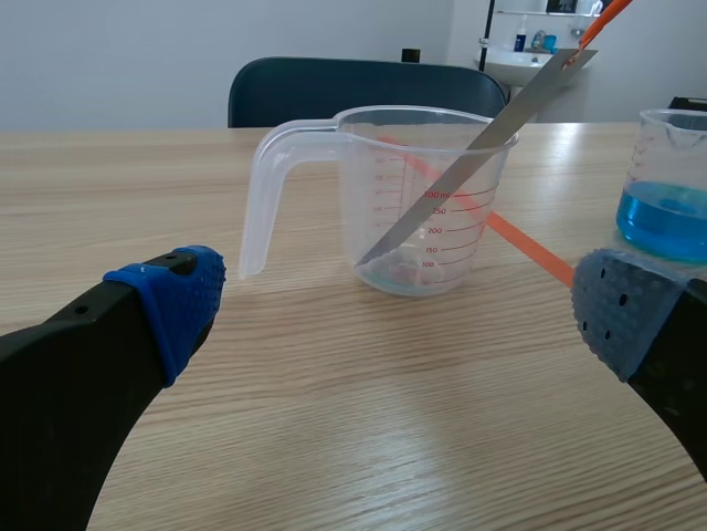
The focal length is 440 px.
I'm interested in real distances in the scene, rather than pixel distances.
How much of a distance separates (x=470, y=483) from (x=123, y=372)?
0.117 meters

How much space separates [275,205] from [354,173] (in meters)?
0.046

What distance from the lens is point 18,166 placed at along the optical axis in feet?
1.292

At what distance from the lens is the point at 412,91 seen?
0.688 metres

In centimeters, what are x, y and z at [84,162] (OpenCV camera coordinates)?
(-26.4, -10.8, 41.7)

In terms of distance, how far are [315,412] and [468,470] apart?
6.0 cm

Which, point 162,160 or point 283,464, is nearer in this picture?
point 283,464

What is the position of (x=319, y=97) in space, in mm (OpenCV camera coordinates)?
(-56, -263, 650)

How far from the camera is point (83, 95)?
4.287ft

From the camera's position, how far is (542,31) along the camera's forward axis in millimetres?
2193

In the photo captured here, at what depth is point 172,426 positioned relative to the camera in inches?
6.27

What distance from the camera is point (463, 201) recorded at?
20.1 centimetres

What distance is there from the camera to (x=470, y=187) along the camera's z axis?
197 millimetres

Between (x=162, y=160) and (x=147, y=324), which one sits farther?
(x=162, y=160)

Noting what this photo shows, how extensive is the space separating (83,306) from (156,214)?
268 mm

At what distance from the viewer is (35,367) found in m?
0.064

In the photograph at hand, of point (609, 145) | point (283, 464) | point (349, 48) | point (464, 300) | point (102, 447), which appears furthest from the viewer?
point (349, 48)

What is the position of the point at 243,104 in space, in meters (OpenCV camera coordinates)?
(-0.163, -0.242, 0.621)

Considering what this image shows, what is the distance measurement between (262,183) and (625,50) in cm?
251.5

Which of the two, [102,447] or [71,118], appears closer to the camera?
[102,447]

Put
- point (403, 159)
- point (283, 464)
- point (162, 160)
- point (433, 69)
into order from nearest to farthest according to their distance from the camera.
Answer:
point (283, 464), point (403, 159), point (162, 160), point (433, 69)

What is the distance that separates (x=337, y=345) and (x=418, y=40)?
6.469ft

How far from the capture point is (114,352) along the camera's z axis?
0.260 ft
